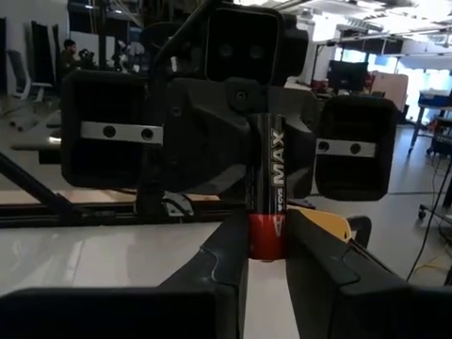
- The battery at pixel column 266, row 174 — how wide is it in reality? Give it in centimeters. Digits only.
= 1.3
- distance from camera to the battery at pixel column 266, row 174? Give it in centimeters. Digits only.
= 10.4
